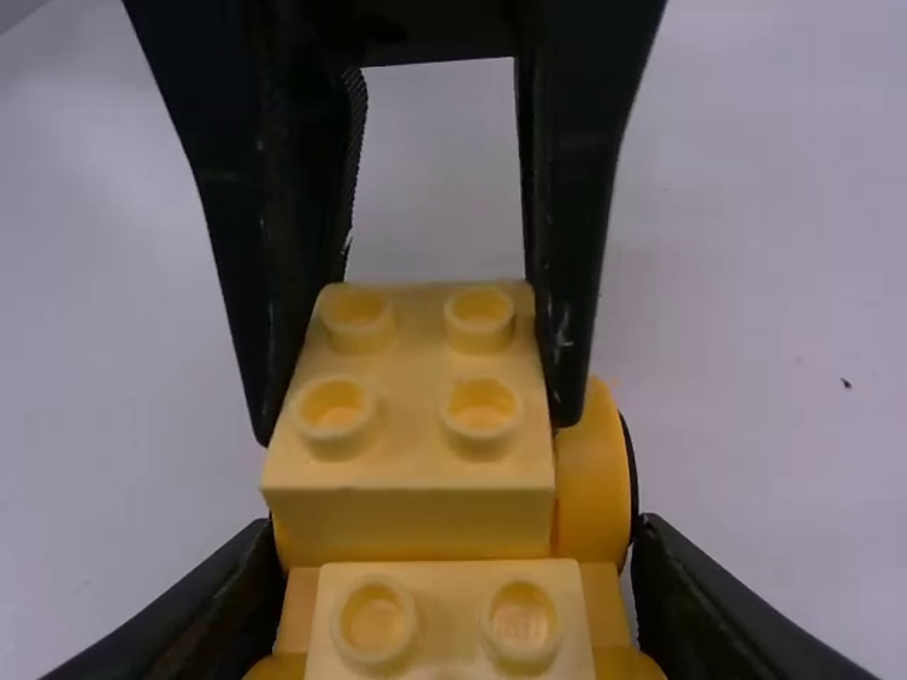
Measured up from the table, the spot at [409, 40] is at 66 millimetres.
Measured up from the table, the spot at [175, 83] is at 82 millimetres.
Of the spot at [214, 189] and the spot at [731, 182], the spot at [731, 182] is lower.
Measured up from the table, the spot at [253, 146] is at 76 millimetres.
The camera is 108 millimetres above the table.
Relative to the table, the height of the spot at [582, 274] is 63 millimetres.
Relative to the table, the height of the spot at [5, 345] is 0 millimetres.
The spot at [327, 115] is 60 millimetres above the table.
